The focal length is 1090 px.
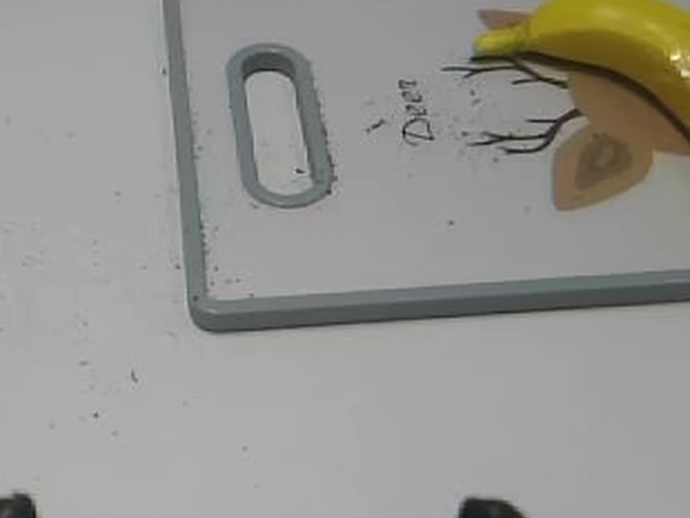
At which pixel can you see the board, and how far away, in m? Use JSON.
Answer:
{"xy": [397, 307], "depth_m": 0.439}

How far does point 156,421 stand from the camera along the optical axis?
0.40 metres

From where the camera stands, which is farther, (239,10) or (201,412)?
(239,10)

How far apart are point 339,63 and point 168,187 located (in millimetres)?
113

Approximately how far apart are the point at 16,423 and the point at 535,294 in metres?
0.21

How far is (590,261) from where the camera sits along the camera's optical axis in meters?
0.46

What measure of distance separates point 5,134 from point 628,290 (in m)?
0.28

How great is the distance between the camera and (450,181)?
486mm

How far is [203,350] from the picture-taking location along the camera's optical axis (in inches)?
16.61

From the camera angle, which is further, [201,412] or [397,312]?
[397,312]

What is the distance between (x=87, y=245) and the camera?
452 mm

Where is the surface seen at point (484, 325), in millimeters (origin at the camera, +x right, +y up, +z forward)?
(55, -27, 442)

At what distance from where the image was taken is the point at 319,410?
408 mm

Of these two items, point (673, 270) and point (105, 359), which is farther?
point (673, 270)

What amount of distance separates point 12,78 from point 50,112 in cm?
3.2

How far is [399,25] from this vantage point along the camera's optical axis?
0.56 m

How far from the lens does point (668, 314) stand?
0.45 metres

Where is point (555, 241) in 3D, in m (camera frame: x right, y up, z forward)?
(0.086, 0.007, 0.467)
